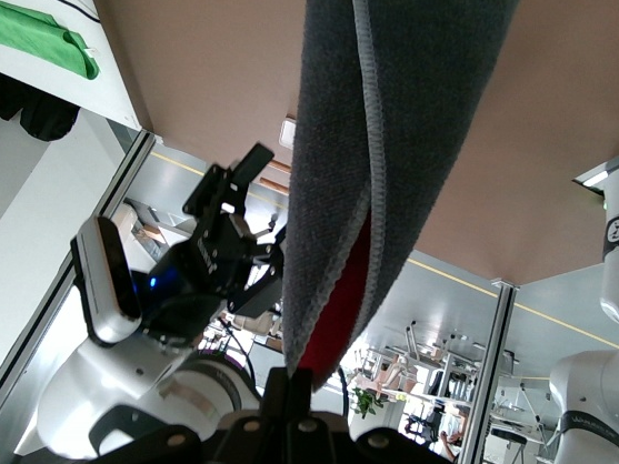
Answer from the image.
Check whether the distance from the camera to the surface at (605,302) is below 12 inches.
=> No.
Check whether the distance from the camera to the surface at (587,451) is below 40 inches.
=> Yes.
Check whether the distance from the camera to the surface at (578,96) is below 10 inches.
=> No.
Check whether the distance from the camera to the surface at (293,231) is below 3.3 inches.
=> No.
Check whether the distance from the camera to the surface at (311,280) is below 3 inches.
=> No.
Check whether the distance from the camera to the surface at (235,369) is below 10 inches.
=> No.
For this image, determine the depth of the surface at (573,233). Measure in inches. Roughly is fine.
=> 36 inches.
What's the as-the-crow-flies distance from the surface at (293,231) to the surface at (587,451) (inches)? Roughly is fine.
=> 23 inches.
